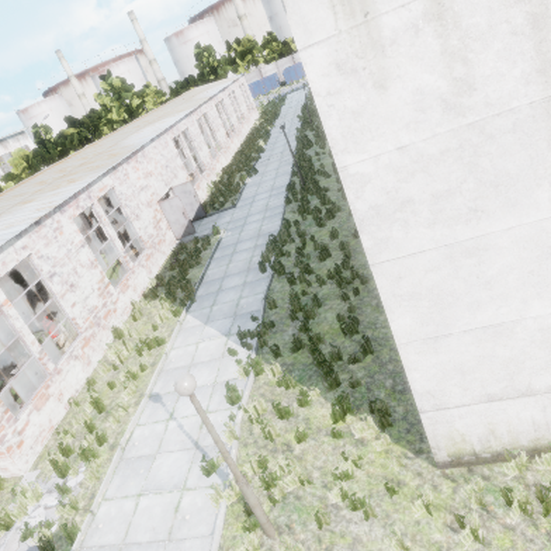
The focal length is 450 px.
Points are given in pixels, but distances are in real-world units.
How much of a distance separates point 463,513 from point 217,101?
35762mm

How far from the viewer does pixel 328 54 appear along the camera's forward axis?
474 cm

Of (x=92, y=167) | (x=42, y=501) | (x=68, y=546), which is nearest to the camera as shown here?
(x=68, y=546)

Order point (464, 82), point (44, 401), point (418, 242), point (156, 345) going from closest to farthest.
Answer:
point (464, 82) < point (418, 242) < point (44, 401) < point (156, 345)

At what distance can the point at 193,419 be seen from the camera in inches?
424

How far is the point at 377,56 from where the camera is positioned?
472 cm

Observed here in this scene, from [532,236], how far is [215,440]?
4962mm

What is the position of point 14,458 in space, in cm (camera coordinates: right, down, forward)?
(-656, 457, 1097)

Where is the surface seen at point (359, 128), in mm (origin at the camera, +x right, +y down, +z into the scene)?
(923, -1673, 5103)

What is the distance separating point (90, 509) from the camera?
9.28 metres

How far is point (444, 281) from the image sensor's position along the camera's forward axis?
5.99 meters

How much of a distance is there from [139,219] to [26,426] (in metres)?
10.5

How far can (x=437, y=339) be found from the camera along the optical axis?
6.44 m

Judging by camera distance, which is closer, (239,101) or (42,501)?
(42,501)

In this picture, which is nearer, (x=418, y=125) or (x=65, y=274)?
(x=418, y=125)

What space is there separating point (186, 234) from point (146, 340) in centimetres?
933

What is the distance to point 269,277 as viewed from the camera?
1533 cm

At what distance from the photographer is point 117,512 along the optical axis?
30.1ft

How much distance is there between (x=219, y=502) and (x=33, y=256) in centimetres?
923

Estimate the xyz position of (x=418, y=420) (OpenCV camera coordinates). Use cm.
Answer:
(255, 262, 864)

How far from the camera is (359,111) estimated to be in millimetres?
5010

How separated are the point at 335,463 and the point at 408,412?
5.52 ft
